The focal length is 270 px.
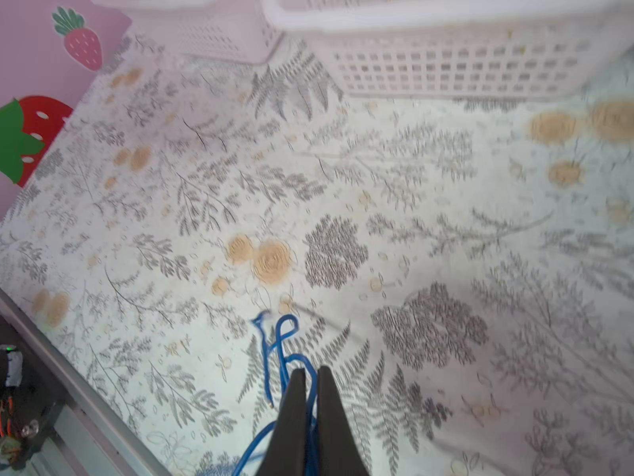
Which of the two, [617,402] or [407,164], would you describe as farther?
[407,164]

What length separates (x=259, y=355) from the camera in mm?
226

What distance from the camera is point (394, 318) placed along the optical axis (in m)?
0.202

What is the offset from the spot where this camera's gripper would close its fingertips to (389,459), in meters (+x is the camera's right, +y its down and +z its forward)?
(0.050, 0.087, 0.083)

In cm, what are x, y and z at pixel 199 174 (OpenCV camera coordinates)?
(-14.1, -7.2, 31.5)

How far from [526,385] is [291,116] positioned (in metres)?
0.294

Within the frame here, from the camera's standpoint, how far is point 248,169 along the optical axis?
0.959 feet

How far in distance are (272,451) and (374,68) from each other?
243 millimetres

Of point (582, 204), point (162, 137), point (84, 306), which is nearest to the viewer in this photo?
point (582, 204)

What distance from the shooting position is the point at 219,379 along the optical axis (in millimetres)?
230

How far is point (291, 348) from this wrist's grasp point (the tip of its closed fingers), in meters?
0.130

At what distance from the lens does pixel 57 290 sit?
0.333m

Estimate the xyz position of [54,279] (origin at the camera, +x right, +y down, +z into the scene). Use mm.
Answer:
(-341, 51, 340)

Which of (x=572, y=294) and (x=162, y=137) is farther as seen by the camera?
(x=162, y=137)

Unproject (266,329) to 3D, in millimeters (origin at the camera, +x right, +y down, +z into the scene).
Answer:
(-44, 74, 230)

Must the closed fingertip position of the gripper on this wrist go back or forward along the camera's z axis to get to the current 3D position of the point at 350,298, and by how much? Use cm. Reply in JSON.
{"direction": "forward", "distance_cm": 12.1}

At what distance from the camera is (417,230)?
216 millimetres

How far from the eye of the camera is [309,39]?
20.3 cm

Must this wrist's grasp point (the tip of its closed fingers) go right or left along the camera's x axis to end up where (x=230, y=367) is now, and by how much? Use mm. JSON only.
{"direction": "left", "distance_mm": 72}

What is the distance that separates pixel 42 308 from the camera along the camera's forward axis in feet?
1.086

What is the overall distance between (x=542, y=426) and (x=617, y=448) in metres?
0.032

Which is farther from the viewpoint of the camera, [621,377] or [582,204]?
[582,204]

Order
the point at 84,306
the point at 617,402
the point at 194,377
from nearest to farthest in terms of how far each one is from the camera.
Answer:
the point at 617,402
the point at 194,377
the point at 84,306

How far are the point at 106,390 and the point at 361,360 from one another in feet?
0.842

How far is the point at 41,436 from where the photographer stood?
0.263 m

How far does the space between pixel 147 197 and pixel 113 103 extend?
0.223m

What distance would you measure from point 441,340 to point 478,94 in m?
0.189
